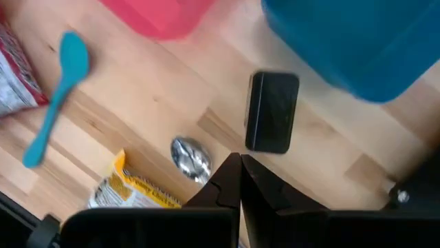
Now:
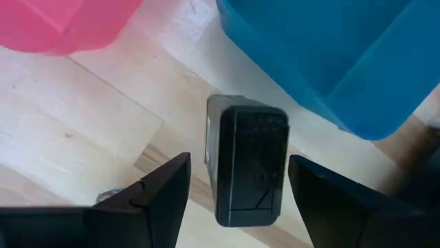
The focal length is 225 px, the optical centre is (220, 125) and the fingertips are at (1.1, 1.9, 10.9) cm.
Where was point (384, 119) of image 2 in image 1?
[390, 87]
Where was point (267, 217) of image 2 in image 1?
[279, 146]
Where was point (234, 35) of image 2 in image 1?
[275, 27]
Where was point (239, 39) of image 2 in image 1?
[278, 29]
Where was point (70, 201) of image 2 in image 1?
[154, 145]
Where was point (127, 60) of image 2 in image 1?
[197, 46]
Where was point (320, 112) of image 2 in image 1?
[340, 86]
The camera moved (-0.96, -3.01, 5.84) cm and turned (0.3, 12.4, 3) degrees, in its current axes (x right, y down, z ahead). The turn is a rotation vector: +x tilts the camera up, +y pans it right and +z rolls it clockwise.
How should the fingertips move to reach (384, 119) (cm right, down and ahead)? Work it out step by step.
Same point in image 1: (390, 87)
Lens distortion: small
Without the rotation = (390, 87) rotated by (-0.3, -12.4, -3) degrees = (321, 86)
Parallax in x = 321 - 384 = -63 px
Pixels from centre = 321 - 220 = 101 px
Depth = (focal length * move right - pixels from centre * move ahead) / parallax = (225 * (-0.96) - 101 * 5.84) / (-63) = (-216 - 589.84) / (-63) = -805.84 / (-63) = 12.8 cm
Right of the camera ≈ 9.5 cm
Down from the camera ≈ -0.4 cm
From the fingertips = (right, down, depth) - fingertips = (9.5, -0.4, 12.8) - (1.1, 1.9, 10.9) = (8.4, -2.3, 1.9) cm
Between the fingers? no
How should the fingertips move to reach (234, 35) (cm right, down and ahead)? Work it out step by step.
Same point in image 1: (275, 27)
Lens distortion: small
Without the rotation = (275, 27) rotated by (-0.3, -12.4, -3) degrees = (220, 30)
Parallax in x = 220 - 234 = -14 px
Pixels from centre = 220 - 220 = 0 px
Depth = (focal length * move right - pixels from centre * move ahead) / parallax = (225 * (-0.96) - 0 * 5.84) / (-14) = (-216 - 0) / (-14) = -216 / (-14) = 15.4 cm
Right of the camera = (x - centre x) * depth / focal length = (234 - 220) * 15.4 / 225 = 1.0 cm
Down from the camera = (y - centre y) * depth / focal length = (35 - 125) * 15.4 / 225 = -6.2 cm
From the fingertips = (right, down, depth) - fingertips = (1.0, -6.2, 15.4) - (1.1, 1.9, 10.9) = (-0.1, -8.1, 4.5) cm
Between the fingers? no
